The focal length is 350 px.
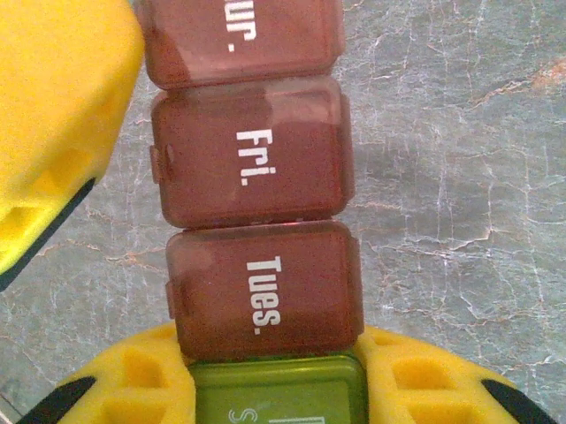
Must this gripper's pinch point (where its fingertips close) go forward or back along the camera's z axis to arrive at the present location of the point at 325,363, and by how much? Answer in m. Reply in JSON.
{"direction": "back", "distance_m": 0.023}

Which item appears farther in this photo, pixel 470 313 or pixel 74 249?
pixel 74 249

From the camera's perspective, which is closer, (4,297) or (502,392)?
(502,392)

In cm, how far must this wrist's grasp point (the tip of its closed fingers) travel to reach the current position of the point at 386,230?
10.2

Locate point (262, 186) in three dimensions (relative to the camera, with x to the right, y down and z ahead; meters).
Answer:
(-0.005, -0.004, 0.069)

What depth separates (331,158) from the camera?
0.221ft

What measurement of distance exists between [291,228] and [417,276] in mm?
124

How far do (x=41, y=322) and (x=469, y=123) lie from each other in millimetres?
359

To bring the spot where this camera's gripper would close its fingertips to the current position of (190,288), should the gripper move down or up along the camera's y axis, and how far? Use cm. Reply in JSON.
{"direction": "up", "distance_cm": 1.9}

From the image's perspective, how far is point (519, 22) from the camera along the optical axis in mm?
154

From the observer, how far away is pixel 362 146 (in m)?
0.183

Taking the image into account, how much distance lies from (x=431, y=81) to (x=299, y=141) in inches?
5.23

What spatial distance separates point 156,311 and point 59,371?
126mm

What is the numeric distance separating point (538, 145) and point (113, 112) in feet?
0.551

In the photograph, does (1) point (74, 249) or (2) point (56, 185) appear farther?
(1) point (74, 249)

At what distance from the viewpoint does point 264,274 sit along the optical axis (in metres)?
0.070

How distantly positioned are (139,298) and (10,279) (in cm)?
18.7

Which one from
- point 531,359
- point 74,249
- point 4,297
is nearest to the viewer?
point 531,359

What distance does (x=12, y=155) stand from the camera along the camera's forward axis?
0.169 feet

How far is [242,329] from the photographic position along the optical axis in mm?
71

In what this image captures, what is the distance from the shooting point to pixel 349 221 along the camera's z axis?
0.610 ft

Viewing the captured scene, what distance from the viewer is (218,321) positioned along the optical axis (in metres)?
0.071

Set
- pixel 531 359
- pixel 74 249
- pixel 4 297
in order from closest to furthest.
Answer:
pixel 531 359 < pixel 74 249 < pixel 4 297

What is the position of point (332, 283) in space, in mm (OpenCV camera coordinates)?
(9, 15, 69)

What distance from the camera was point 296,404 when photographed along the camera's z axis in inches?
2.46

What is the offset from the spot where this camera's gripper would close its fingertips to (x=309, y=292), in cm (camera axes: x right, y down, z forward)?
(0.4, -1.8, -2.3)

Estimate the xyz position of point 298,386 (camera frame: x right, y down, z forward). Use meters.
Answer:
(0.002, 0.031, 0.060)
